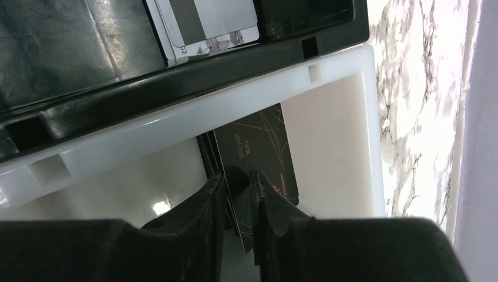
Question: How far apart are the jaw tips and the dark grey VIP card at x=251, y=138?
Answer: 0.023 m, roughly.

